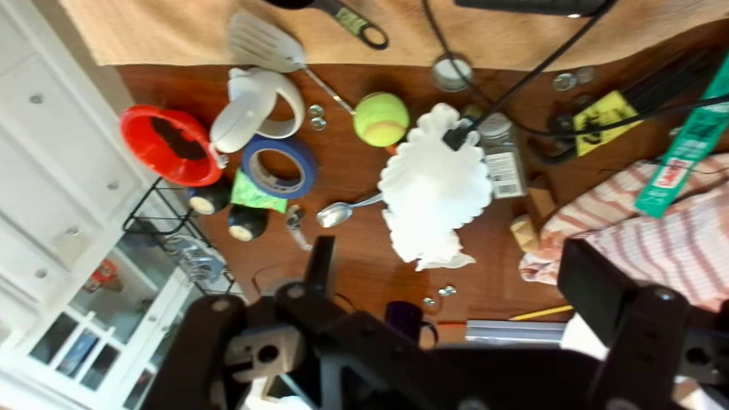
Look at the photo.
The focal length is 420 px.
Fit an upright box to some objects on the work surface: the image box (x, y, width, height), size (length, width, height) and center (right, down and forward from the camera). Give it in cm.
1. yellow-green tennis ball: [354, 92, 55, 55]; [6.1, 5.0, 5.7]; [2.3, -10.9, 49.1] cm
2. white scalloped cloth: [378, 103, 115, 168]; [32.7, 13.8, 6.9]; [9.6, 0.9, 59.3] cm

